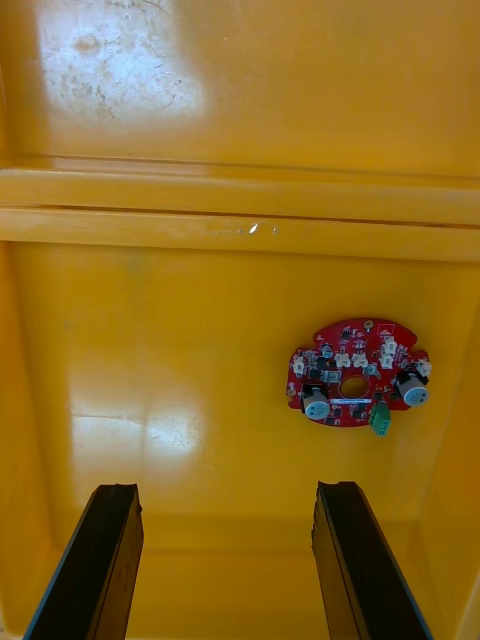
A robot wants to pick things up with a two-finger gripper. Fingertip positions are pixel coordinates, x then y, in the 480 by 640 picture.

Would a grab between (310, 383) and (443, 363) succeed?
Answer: No

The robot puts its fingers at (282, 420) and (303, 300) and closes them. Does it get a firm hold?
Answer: No

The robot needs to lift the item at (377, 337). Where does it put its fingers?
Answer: [[363, 429], [391, 311]]

